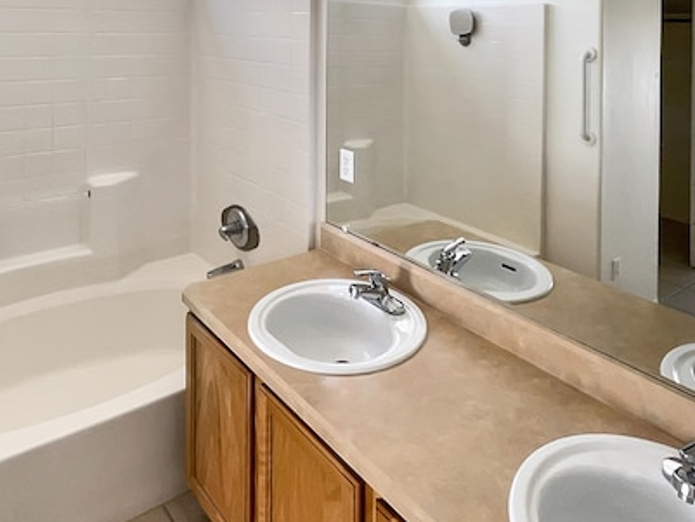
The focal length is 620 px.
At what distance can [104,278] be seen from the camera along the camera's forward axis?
302 centimetres

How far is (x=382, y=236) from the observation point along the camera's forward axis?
2.15 metres

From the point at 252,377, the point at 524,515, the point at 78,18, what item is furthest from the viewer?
the point at 78,18

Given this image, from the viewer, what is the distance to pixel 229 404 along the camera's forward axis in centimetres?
180

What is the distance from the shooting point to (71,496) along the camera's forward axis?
6.64 ft

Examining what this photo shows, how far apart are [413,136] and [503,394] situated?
93cm

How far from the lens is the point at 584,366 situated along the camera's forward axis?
1461 mm

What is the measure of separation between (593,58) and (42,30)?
2.30 meters

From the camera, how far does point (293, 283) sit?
208 cm

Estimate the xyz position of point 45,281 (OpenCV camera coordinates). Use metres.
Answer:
(-1.41, 0.10, 2.84)

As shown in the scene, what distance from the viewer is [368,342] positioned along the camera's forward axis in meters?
1.95

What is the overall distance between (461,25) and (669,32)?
61 centimetres

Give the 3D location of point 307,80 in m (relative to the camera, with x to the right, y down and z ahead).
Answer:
(-0.15, -0.68, 2.30)

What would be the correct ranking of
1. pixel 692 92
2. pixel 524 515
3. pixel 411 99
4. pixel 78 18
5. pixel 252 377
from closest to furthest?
pixel 524 515 → pixel 692 92 → pixel 252 377 → pixel 411 99 → pixel 78 18

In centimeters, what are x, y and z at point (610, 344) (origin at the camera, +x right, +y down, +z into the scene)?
(60, 19, 144)

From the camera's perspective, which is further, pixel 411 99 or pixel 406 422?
pixel 411 99

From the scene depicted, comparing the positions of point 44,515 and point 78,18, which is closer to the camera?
point 44,515

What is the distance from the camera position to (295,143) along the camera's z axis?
243 cm

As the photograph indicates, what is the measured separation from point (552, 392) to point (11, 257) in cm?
240

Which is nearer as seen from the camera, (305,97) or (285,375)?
(285,375)

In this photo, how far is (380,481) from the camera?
1.21 metres

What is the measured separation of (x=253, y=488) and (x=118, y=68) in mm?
2104

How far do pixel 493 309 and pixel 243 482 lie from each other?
2.75 ft
